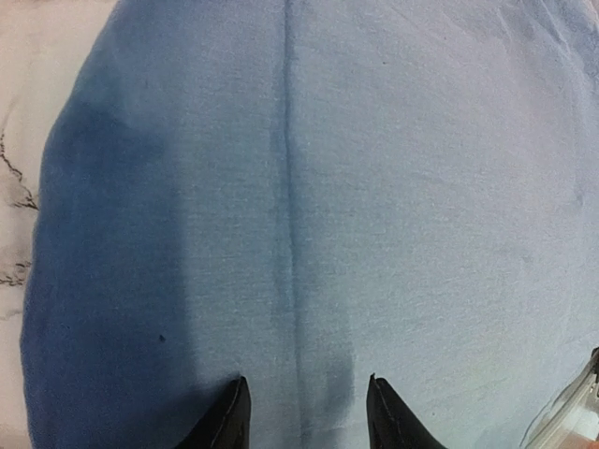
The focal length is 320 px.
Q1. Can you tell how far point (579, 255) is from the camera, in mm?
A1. Close to 206 millimetres.

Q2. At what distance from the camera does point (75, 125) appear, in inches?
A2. Roughly 2.8 inches.

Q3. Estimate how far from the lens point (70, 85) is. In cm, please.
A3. Close to 6.9 centimetres.

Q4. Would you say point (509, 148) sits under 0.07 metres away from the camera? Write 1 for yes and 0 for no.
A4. 0

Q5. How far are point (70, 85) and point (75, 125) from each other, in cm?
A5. Straight line: 1.3 centimetres.

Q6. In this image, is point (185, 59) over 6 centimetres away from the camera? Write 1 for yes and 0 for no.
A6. 1

